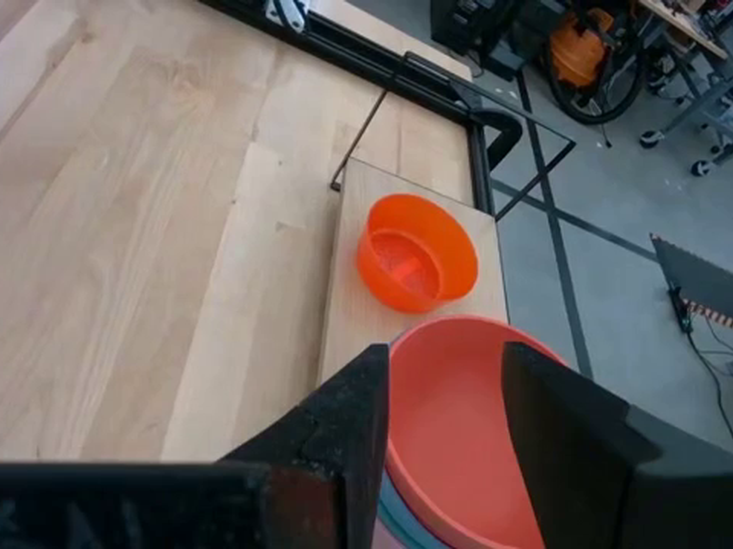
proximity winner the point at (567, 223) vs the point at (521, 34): The point at (567, 223)
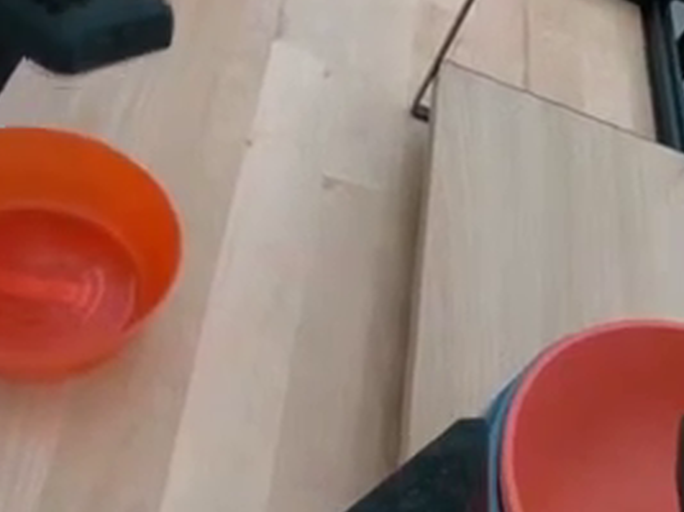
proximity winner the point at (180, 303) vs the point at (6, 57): The point at (6, 57)
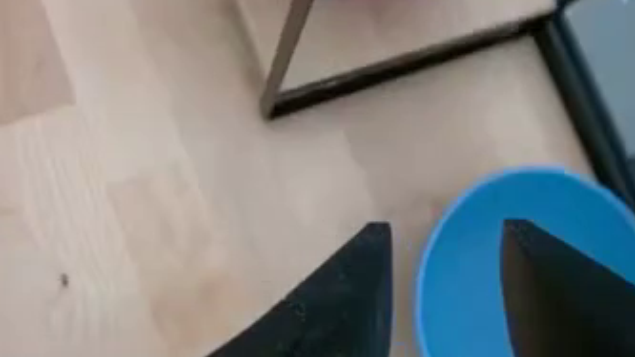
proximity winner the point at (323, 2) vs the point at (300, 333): The point at (300, 333)
